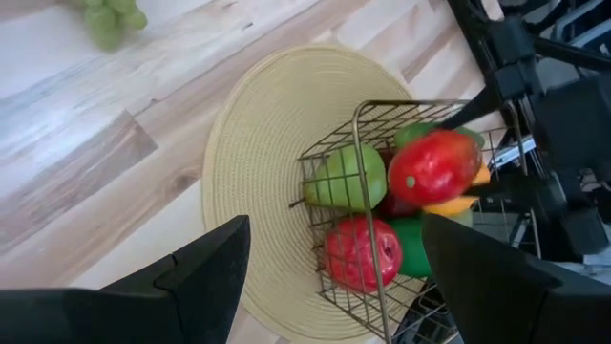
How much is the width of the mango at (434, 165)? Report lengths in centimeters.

5.4 cm

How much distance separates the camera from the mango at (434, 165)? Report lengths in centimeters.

23.6 cm

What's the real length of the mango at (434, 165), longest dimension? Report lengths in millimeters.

77 mm

